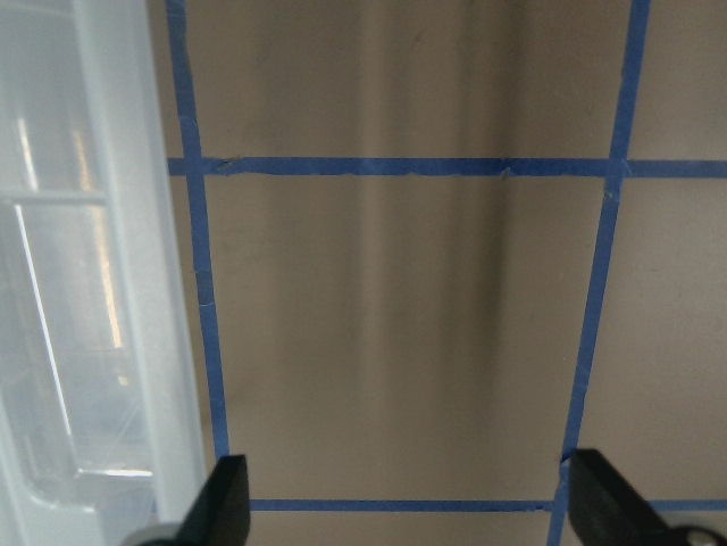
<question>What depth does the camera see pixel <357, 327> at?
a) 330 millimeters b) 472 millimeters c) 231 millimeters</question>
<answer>a</answer>
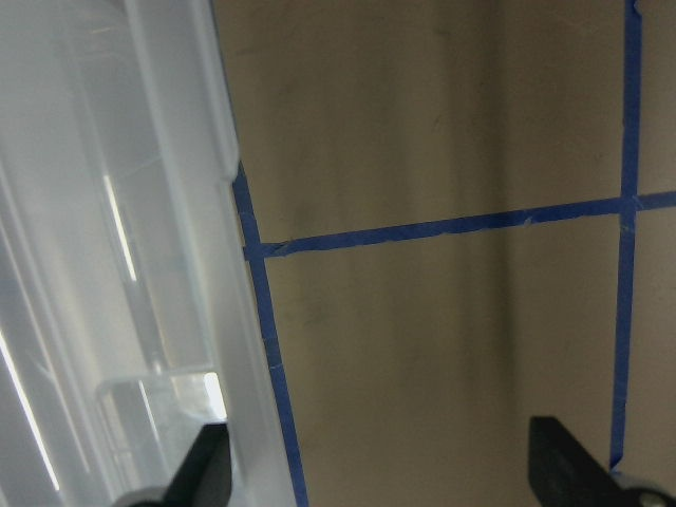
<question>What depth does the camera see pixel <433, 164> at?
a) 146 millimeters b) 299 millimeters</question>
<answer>b</answer>
